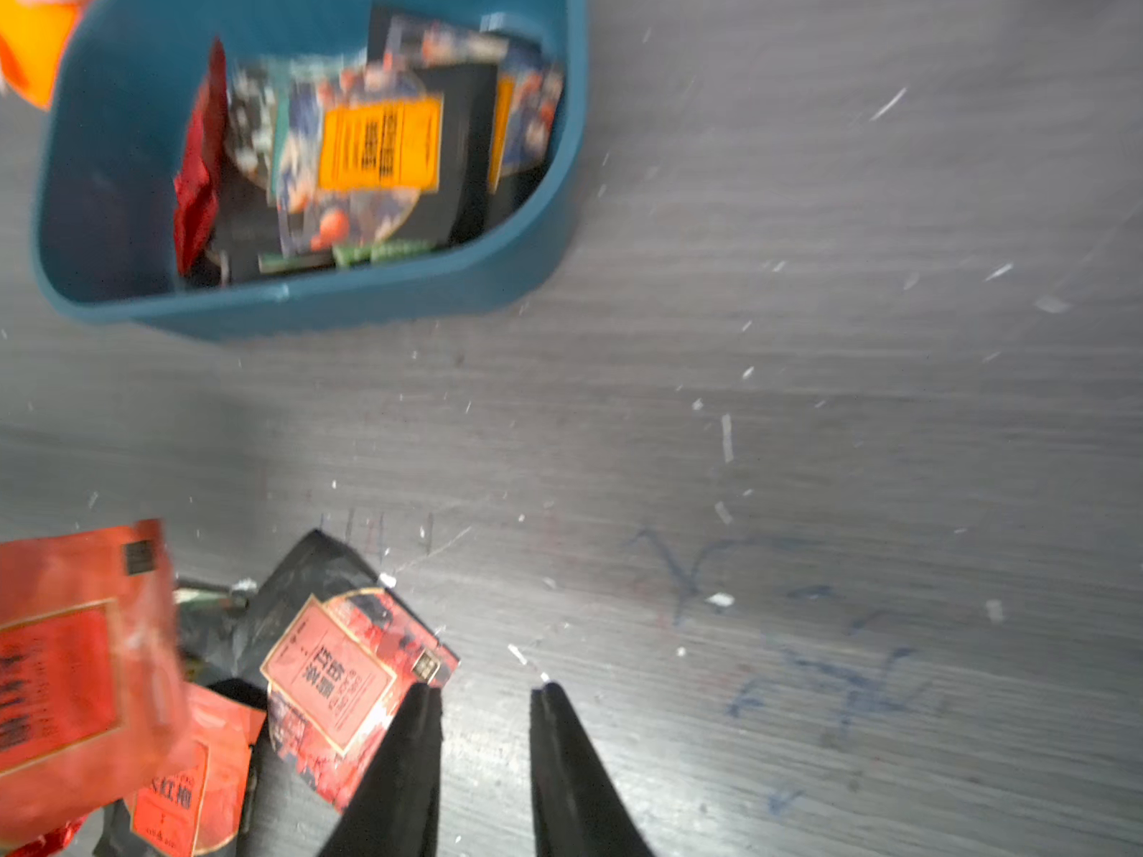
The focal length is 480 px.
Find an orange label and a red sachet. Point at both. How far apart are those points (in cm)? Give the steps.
Orange label: at (329, 675), depth ~ 20.7 cm
Red sachet: at (200, 173), depth ~ 21.4 cm
Offset across the image ~ 21.3 cm
Depth offset = 21.4 - 20.7 = 0.7 cm
Total distance = sqrt(offset across the image**2 + depth offset**2) = sqrt(21.3**2 + 0.7**2) = 21.3 cm
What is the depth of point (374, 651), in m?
0.204
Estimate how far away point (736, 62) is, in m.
0.204
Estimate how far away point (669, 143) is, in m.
0.207
